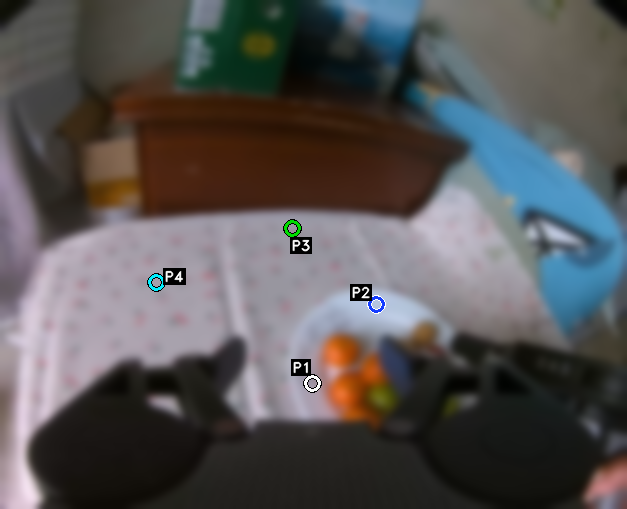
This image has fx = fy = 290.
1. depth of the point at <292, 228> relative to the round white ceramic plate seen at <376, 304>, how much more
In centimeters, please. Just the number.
6.6
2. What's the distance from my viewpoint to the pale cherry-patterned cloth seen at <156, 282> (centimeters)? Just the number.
27.9
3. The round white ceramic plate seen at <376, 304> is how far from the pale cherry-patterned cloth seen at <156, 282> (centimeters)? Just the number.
24.1
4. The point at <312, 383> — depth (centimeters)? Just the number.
23.8
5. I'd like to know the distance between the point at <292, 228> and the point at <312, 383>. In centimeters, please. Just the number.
21.5
